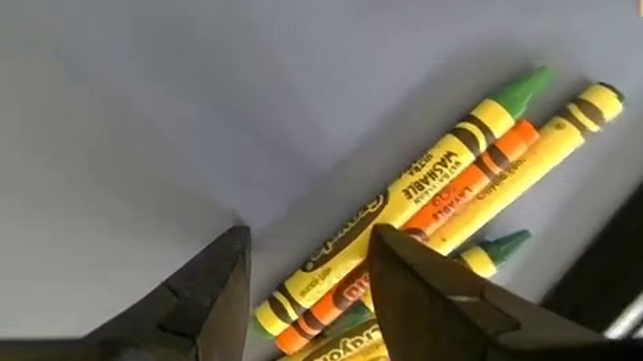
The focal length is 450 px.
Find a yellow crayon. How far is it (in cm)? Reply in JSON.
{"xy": [490, 120], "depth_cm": 9.8}
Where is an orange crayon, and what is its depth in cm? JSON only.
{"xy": [518, 140], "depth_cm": 10.0}
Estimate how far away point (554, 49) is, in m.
0.095
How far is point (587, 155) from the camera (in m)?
0.110
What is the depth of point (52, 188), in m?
0.087
